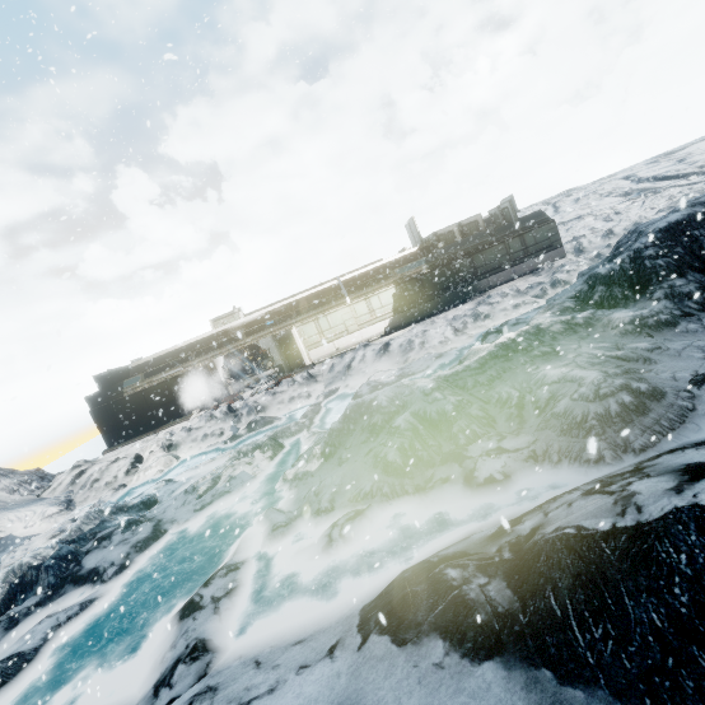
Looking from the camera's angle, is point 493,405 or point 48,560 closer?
point 493,405

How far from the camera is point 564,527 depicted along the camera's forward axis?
4.91 metres

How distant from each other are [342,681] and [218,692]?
1.99 meters

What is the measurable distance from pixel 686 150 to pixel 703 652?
211 ft

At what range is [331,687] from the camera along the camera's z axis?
491 centimetres

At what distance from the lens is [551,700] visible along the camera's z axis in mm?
3676

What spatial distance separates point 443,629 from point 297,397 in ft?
58.1

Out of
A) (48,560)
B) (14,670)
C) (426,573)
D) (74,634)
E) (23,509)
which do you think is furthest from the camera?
(23,509)

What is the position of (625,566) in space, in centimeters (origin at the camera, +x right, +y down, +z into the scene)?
(282, 221, 417)

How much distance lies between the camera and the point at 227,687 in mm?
5670

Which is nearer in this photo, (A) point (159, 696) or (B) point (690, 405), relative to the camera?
(A) point (159, 696)

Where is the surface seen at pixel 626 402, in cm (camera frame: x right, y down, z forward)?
(535, 98, 784)

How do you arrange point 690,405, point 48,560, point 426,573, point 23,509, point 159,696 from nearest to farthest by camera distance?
point 426,573, point 159,696, point 690,405, point 48,560, point 23,509

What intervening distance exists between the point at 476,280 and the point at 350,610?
2322cm

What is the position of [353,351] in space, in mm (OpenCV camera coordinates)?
(55, -32, 24504)

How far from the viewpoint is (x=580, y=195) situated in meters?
47.1

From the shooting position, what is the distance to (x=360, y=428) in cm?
1160

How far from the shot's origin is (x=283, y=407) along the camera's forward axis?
71.7ft

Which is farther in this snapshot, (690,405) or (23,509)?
(23,509)

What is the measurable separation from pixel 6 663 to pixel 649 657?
11.5m

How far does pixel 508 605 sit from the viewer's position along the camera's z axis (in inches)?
182

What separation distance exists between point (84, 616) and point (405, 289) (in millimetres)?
21725

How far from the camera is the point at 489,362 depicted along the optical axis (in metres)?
11.4
